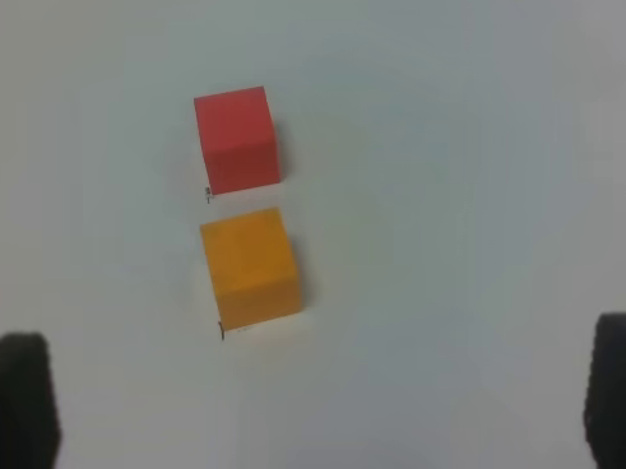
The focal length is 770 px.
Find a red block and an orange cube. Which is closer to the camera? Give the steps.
Red block: at (233, 121), depth ≈ 42.5 cm
Orange cube: at (251, 264), depth ≈ 37.3 cm
Comparison: 37.3 < 42.5
Answer: orange cube
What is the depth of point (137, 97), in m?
0.506
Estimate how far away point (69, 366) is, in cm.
38.9
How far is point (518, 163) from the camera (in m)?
0.460
